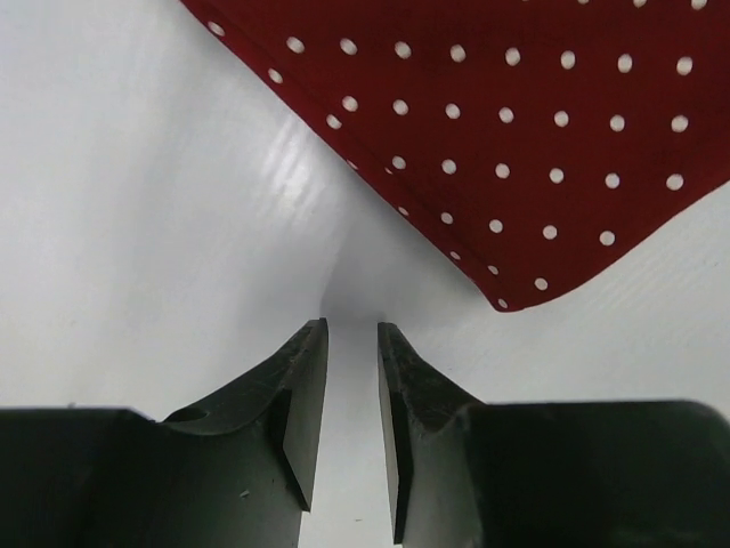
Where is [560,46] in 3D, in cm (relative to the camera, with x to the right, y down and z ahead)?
(4.7, -5.7, 10.8)

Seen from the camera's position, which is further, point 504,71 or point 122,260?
point 122,260

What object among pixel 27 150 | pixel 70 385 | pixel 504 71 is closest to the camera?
pixel 504 71

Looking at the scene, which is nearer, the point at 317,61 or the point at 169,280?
the point at 317,61

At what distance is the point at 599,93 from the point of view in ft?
0.37

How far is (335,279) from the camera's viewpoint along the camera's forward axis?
0.14 m

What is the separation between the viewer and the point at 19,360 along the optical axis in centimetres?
17.4

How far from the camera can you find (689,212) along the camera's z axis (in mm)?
125

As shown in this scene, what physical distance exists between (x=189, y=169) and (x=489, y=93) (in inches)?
3.45

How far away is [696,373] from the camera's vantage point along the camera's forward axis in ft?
0.49

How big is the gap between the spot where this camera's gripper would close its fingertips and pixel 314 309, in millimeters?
14

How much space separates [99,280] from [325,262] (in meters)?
0.08

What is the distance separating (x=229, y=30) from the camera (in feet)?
0.36

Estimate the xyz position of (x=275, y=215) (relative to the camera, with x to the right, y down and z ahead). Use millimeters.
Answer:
(-28, -20, 137)

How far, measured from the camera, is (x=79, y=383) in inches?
6.95

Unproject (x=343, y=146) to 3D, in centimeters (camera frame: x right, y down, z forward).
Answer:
(-0.7, -3.7, 12.3)

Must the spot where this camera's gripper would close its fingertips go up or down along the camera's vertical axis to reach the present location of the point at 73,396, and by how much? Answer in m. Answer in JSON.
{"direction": "down", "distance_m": 0.031}

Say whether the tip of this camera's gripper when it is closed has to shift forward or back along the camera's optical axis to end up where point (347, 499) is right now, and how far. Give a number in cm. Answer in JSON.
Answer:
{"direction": "forward", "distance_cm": 4.4}

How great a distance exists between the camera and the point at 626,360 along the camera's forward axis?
0.15 metres

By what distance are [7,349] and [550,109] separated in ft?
0.69

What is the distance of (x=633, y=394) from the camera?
15.5cm

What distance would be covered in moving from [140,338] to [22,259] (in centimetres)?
4.7

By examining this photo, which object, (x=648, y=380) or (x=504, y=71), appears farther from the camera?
(x=648, y=380)

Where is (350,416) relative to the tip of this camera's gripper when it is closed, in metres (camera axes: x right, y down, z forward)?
(-0.001, 0.036, 0.022)

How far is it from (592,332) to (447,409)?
92 mm

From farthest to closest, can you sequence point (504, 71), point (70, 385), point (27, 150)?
point (70, 385) → point (27, 150) → point (504, 71)

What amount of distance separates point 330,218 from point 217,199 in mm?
35
